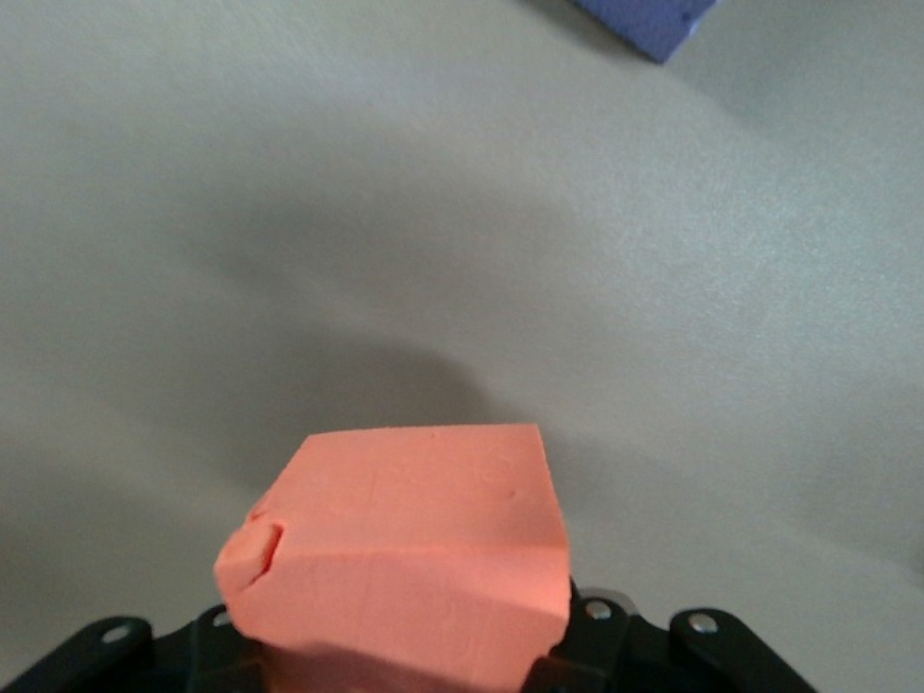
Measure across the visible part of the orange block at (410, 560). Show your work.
Real size ≈ 6.1 cm
Edge pixels: (215, 566), (567, 557)
Size in the image = √((567 - 215)² + (566 - 557)²) = 352 px
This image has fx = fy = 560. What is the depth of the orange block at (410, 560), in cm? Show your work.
Depth = focal length · real size / size in the image = 560 · 6.1 / 352 = 9.7 cm
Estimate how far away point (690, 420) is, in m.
0.200
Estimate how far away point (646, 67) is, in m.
0.176
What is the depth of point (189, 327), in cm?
21.4
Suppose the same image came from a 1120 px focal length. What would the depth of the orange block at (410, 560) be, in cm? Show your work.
Depth = focal length · real size / size in the image = 1120 · 6.1 / 352 = 19.4 cm
